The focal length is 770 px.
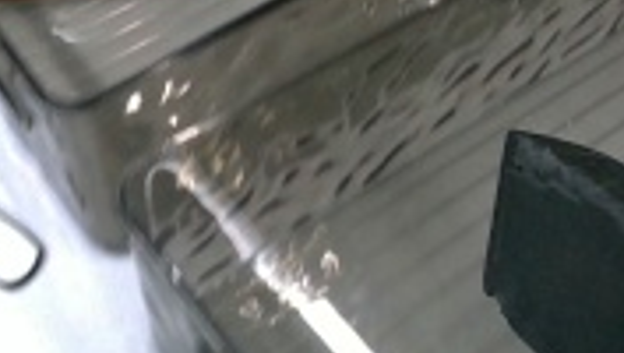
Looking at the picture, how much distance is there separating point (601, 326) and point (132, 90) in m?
0.118

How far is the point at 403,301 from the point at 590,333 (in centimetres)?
14.5

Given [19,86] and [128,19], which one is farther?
[128,19]

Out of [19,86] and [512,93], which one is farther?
[512,93]

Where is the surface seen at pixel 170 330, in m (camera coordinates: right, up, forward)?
(-0.034, -0.036, 0.180)

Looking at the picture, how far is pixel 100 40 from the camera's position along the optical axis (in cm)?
28.1

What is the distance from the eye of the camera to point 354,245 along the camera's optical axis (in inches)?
9.51

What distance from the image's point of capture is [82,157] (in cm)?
18.7

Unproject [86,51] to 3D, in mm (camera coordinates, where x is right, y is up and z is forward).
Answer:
(-85, 47, 278)

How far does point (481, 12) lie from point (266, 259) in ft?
0.305

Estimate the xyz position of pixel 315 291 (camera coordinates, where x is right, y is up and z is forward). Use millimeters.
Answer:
(0, -33, 232)

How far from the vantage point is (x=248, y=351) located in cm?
22.1

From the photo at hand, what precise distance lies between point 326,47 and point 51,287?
10.9 centimetres

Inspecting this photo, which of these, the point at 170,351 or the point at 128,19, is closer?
the point at 170,351

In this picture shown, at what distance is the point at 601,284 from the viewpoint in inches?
3.42

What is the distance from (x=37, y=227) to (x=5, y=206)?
0.014m

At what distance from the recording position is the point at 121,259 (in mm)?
233

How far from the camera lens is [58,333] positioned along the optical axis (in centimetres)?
21.9

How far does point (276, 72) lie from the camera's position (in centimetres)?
21.2

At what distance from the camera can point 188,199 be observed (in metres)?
0.182

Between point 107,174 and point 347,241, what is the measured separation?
0.081 m
